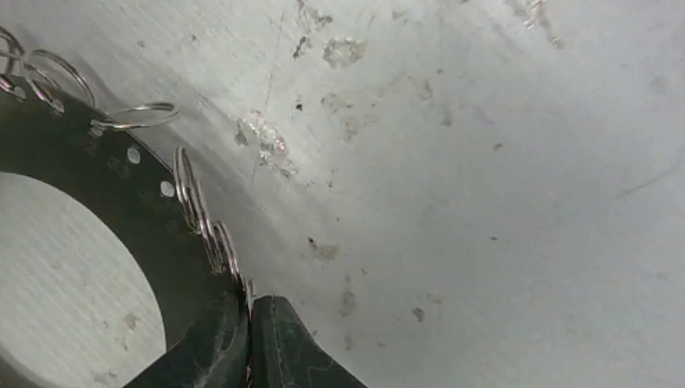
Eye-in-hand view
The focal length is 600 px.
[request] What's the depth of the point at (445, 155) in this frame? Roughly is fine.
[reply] 0.17 m
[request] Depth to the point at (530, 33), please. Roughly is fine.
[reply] 0.16 m
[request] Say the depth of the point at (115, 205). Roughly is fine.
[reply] 0.17 m
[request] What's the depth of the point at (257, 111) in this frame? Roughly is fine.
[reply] 0.17 m
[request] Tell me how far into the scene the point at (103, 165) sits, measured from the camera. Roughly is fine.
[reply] 0.16 m
